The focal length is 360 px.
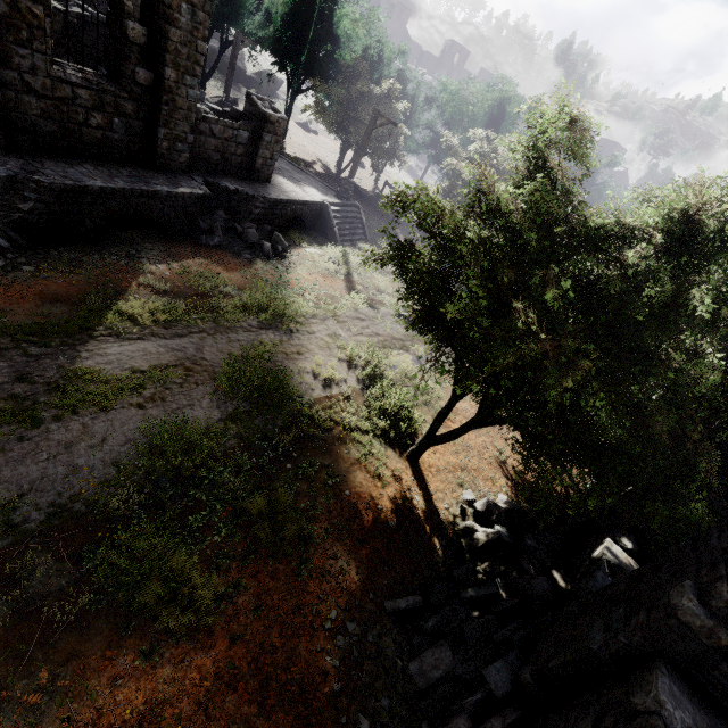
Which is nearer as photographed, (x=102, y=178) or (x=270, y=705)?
(x=270, y=705)

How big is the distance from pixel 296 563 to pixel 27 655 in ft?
10.6

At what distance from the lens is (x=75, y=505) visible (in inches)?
206

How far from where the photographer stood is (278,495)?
664 centimetres

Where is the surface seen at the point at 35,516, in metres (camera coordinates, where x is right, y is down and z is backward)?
(-4.42, 2.06, -4.91)

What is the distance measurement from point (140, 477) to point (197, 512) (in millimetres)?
1093

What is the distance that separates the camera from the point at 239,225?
47.3 ft

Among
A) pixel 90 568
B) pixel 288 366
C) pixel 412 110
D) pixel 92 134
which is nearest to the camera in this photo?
pixel 90 568

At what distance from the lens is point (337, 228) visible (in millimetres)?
19734

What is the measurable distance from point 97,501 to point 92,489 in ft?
0.60

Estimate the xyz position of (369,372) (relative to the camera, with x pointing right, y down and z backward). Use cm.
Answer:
(15, 26, -1090)

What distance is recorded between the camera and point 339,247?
58.3 ft

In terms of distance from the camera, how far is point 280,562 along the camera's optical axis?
5.92 meters

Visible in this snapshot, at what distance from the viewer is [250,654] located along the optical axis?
4.84 m

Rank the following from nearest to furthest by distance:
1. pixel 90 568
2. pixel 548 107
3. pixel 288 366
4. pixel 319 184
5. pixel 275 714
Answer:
pixel 275 714
pixel 90 568
pixel 548 107
pixel 288 366
pixel 319 184

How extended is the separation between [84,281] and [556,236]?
411 inches

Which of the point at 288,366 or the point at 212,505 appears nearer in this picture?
the point at 212,505

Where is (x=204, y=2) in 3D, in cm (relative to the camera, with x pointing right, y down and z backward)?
(-469, -1059, -1067)

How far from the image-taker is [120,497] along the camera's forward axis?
5527mm

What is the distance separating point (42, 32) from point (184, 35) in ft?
12.1

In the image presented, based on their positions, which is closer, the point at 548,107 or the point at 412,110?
the point at 548,107

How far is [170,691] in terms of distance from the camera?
415cm

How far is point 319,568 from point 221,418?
11.4 ft
